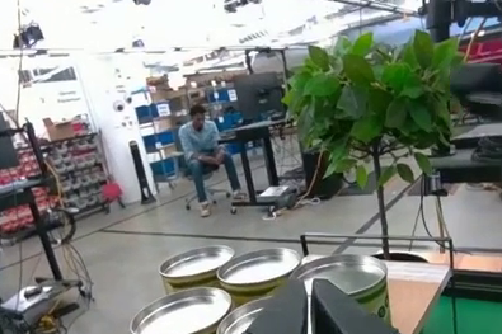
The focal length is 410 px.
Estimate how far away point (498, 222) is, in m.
3.115
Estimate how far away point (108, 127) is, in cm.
531.0
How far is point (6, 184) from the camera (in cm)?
287.5
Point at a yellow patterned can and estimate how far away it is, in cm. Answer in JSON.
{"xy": [257, 271], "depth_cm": 31.6}
